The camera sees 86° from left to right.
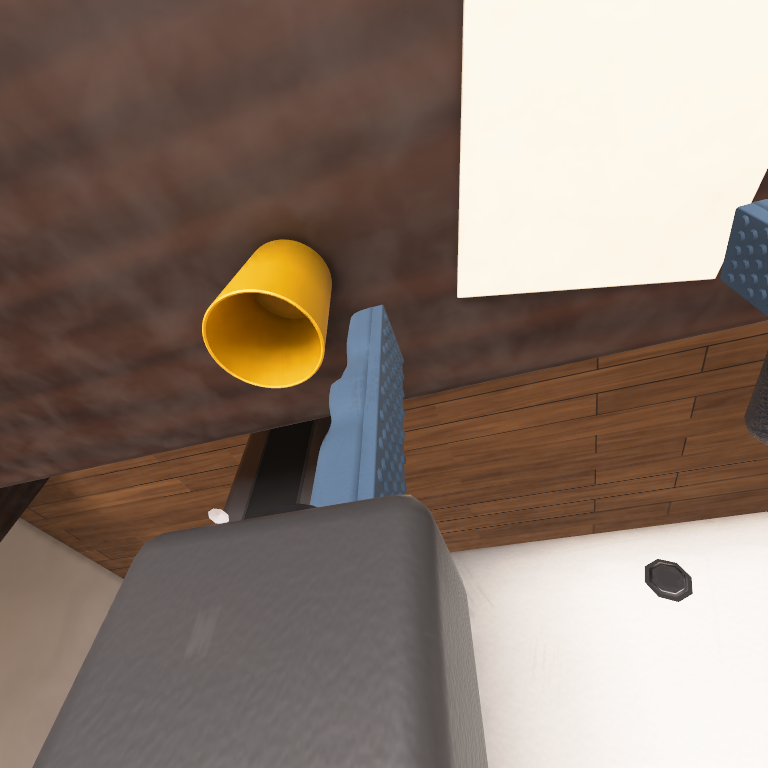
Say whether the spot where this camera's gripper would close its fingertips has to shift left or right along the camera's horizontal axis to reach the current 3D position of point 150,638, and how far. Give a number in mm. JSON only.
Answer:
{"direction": "left", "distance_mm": 23}

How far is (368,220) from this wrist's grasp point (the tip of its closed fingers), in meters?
0.16

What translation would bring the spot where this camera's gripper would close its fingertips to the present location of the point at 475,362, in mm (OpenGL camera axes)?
(73, 0, -209)

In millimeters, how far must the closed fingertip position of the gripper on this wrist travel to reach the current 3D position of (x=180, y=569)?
106

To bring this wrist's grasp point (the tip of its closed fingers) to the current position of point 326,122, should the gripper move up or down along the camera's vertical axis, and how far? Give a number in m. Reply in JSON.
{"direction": "up", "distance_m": 0.131}

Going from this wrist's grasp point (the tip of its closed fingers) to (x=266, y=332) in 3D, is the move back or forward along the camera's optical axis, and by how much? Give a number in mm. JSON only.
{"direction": "forward", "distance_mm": 156}

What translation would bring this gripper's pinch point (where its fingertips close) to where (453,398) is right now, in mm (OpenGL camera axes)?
(237, -68, -1279)

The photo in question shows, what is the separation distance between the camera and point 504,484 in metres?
1.74

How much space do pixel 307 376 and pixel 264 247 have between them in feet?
0.30

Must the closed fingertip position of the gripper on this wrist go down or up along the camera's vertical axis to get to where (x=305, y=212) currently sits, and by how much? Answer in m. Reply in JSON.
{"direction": "up", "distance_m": 0.094}

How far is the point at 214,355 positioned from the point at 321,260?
9.7cm

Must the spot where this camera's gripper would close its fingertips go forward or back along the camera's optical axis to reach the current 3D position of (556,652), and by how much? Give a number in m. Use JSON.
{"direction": "back", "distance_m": 0.094}

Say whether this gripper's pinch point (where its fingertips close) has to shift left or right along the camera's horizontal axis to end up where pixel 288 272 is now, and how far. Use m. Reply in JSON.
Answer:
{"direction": "left", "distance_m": 0.060}

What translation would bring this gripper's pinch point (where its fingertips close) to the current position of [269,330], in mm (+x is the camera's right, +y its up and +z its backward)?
(-86, 21, -158)

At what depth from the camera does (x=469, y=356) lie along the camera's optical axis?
34.1 cm

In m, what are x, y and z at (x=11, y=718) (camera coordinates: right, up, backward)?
(-1.650, -1.482, -1.813)

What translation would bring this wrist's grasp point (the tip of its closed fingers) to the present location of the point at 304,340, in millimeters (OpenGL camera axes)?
(-59, 13, -151)

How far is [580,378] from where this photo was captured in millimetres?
1342

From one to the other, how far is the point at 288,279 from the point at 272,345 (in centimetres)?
6.6

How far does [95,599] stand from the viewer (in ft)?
7.47
